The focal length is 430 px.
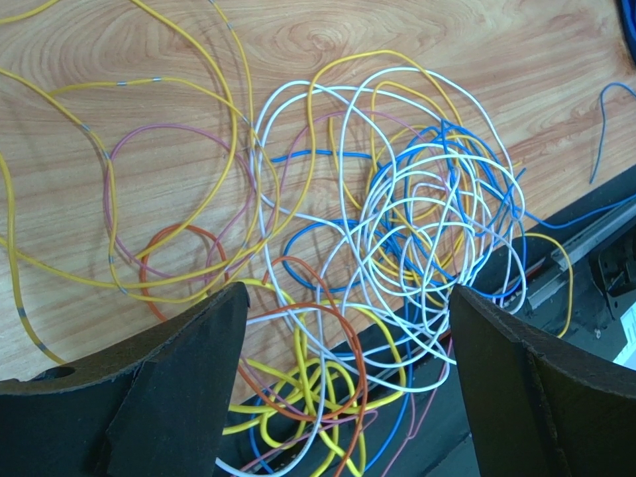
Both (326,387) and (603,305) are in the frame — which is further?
(603,305)

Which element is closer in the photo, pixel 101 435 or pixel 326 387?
pixel 101 435

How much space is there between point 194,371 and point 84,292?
0.354ft

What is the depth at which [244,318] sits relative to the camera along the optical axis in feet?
0.482

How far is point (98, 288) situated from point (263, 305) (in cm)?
7.3

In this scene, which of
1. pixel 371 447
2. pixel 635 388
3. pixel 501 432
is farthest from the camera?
pixel 371 447

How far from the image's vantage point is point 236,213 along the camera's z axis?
0.217 m

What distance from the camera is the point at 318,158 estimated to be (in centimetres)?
24.4

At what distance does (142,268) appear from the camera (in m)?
0.194

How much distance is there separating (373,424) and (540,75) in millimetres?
323

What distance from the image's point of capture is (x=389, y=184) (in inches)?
9.81

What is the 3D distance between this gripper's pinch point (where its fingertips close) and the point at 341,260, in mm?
96

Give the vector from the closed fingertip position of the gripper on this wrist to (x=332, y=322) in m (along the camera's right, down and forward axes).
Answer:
(-0.002, 0.026, 0.089)

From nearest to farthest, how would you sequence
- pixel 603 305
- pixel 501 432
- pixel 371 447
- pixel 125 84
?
pixel 501 432, pixel 125 84, pixel 371 447, pixel 603 305

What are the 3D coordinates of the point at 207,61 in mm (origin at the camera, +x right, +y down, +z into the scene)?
(-55, -88, 217)

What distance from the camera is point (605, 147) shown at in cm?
41.4

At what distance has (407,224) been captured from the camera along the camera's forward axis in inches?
9.92

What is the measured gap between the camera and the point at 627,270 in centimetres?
38.2

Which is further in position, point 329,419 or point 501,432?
point 329,419

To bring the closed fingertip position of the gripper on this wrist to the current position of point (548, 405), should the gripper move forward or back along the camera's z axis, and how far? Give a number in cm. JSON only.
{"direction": "back", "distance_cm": 7.7}

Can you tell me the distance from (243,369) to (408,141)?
17.2cm

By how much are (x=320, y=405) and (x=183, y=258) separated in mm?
92

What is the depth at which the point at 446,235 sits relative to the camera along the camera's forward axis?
0.286 meters

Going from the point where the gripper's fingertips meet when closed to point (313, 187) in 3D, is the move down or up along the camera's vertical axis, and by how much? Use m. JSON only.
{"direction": "up", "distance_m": 0.049}

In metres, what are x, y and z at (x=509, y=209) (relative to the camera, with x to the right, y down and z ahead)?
(0.146, -0.022, 0.318)

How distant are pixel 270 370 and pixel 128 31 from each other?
0.169 metres

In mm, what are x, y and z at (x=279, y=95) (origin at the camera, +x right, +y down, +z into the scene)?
(-20, -77, 235)
